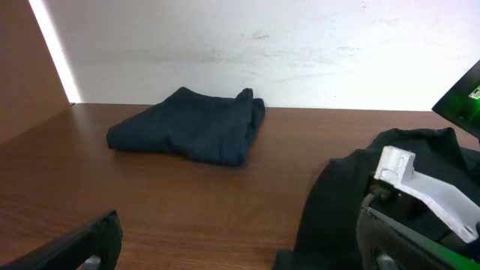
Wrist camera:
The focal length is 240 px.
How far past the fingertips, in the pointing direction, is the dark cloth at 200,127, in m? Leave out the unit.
0.363
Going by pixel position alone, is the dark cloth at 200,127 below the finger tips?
no
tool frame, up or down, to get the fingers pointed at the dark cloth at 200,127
down
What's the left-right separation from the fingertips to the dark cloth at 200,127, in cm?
left by 7.8
